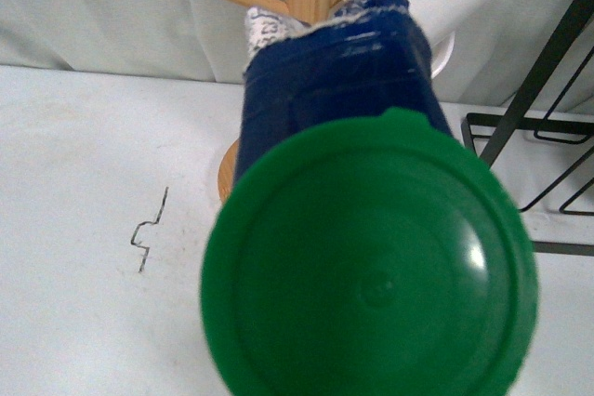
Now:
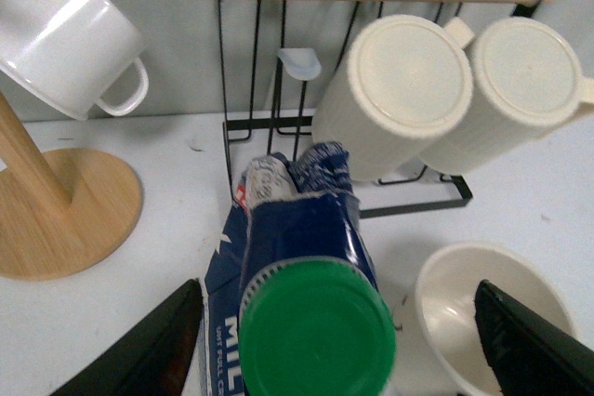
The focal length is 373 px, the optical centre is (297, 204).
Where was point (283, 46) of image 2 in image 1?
out of view
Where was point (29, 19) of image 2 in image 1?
out of view
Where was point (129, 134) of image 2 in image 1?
hidden
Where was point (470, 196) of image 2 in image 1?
out of view
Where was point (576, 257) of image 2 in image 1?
out of view
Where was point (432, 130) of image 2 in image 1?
out of view
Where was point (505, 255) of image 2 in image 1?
out of view
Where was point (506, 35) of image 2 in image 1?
out of view
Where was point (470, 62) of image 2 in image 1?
out of view
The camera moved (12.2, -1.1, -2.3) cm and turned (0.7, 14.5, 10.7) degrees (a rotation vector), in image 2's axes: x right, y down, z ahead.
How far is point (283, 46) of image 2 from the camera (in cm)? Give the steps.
Same point in image 1: out of view, so can't triangulate
Estimated depth ≈ 28.7 cm
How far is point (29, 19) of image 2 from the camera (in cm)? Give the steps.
Same point in image 1: out of view, so can't triangulate
Estimated depth ≈ 18.6 cm
